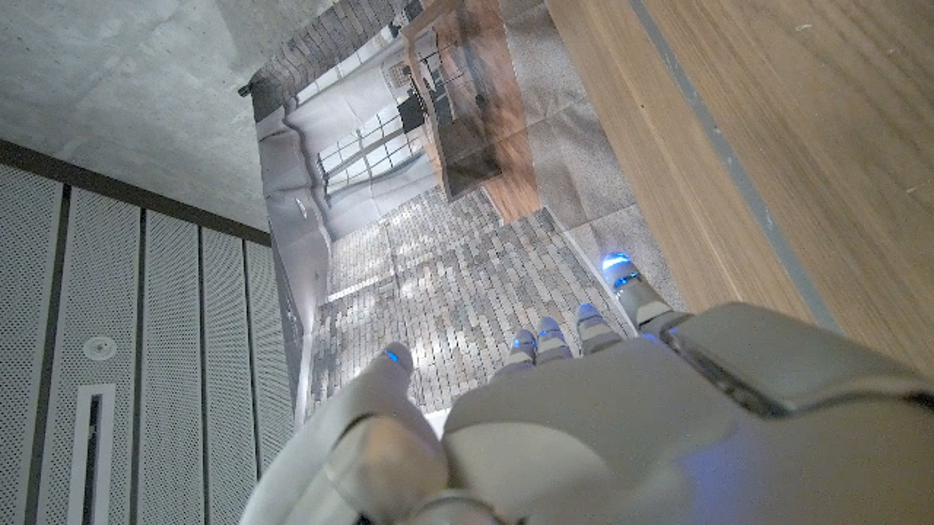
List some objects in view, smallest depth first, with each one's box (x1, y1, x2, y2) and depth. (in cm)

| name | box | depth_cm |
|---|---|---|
| white perforated panel | [137, 211, 204, 525] | 109.5 |
| white perforated panel | [201, 229, 257, 525] | 123.2 |
| white perforated panel | [247, 242, 293, 471] | 142.0 |

